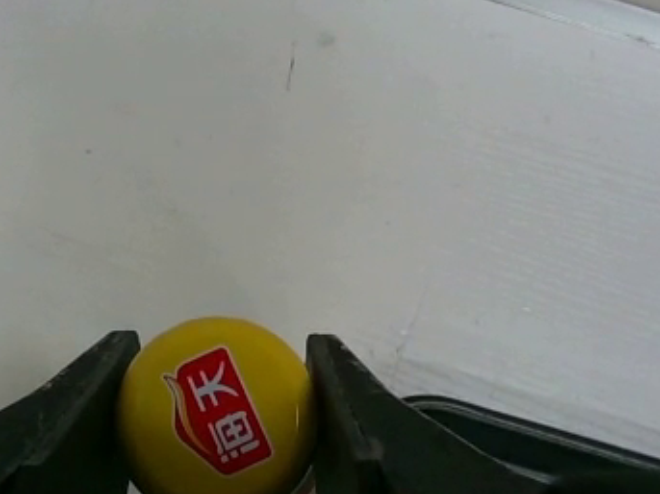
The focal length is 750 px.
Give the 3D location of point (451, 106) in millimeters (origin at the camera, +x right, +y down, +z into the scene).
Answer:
(54, -63, 349)

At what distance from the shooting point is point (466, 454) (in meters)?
0.087

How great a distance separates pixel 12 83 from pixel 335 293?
0.175m

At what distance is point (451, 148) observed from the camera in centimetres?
34.3

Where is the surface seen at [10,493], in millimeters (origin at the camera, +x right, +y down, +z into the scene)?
(-31, 24, 69)

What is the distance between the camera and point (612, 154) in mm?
350

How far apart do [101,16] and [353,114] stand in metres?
0.127

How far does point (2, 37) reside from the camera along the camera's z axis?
33.7 centimetres

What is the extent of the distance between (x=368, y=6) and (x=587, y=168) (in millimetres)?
124

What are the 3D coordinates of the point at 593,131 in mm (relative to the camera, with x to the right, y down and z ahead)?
(117, -52, 352)

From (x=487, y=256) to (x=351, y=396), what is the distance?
234 millimetres

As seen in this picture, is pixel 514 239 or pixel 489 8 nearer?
pixel 514 239

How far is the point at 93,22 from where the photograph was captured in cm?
34.3

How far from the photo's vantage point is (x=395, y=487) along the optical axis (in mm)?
74

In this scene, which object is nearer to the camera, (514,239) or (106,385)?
(106,385)

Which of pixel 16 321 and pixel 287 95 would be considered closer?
pixel 16 321

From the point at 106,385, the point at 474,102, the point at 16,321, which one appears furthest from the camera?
the point at 474,102

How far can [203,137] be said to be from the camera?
0.333 metres

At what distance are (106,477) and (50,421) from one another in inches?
0.76

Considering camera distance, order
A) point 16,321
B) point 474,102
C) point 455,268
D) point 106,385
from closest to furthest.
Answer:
point 106,385, point 16,321, point 455,268, point 474,102

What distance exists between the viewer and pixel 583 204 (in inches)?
13.47

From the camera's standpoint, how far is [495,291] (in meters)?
0.327

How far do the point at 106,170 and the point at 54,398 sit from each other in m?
0.236
